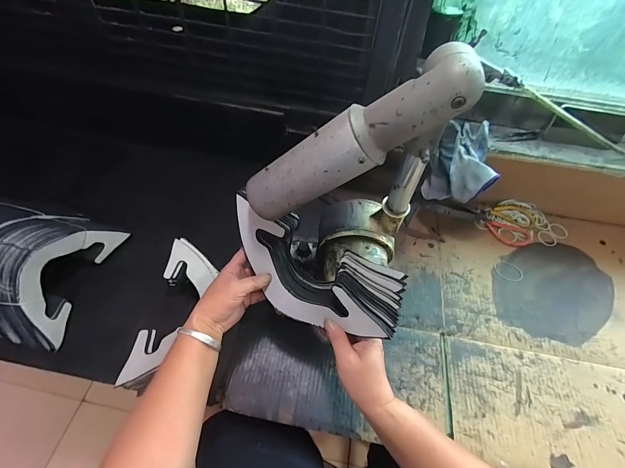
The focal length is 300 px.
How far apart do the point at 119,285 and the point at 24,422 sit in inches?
40.83

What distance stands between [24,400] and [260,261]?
1376 millimetres

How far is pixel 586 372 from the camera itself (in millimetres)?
553

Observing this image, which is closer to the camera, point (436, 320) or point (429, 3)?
point (429, 3)

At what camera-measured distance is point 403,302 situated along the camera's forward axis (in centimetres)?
62.2

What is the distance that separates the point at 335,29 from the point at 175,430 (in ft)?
2.042

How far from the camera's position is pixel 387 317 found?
0.360 m

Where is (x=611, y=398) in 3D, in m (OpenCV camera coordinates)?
(0.526, 0.291, 0.530)

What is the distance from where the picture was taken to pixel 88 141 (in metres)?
0.734

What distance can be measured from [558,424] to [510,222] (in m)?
0.424

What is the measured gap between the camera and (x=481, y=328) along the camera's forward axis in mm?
593

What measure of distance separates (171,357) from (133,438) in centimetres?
8.5

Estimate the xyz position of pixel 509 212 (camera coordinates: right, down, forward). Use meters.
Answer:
(0.491, -0.054, 0.751)

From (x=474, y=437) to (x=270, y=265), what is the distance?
0.433 metres

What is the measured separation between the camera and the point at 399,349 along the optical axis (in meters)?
0.569

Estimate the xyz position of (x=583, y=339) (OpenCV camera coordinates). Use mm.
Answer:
(530, 207, 588)

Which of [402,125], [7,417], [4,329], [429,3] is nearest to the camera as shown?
[402,125]

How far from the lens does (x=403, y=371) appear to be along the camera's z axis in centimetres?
54.4

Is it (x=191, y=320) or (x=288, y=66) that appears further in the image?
(x=288, y=66)

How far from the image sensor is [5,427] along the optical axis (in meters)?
1.108

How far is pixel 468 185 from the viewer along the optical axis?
57.3 cm

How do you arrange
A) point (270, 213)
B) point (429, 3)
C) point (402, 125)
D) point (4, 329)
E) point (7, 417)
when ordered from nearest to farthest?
point (402, 125) → point (270, 213) → point (429, 3) → point (4, 329) → point (7, 417)

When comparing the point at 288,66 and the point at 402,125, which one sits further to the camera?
the point at 288,66
